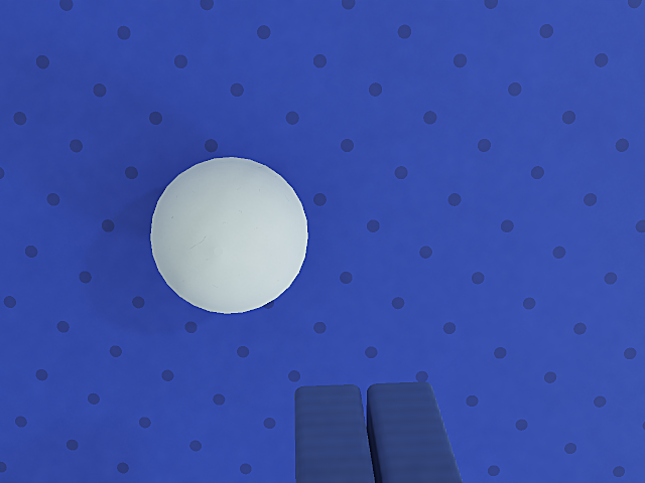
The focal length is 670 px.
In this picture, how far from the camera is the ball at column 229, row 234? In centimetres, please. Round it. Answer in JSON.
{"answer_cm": 15}
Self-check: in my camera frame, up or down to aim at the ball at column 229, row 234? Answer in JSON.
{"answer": "up"}
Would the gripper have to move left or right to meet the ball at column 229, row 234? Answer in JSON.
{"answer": "left"}
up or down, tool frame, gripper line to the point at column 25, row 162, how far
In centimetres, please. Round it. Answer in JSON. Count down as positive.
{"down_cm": -2}
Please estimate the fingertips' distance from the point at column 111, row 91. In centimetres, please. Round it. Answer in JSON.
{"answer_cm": 12}
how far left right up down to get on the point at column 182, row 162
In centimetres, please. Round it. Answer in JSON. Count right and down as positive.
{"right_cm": -4, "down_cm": -2}
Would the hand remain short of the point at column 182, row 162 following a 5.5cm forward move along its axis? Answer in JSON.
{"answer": true}
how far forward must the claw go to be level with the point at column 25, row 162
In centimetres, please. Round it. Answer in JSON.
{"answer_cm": 9}
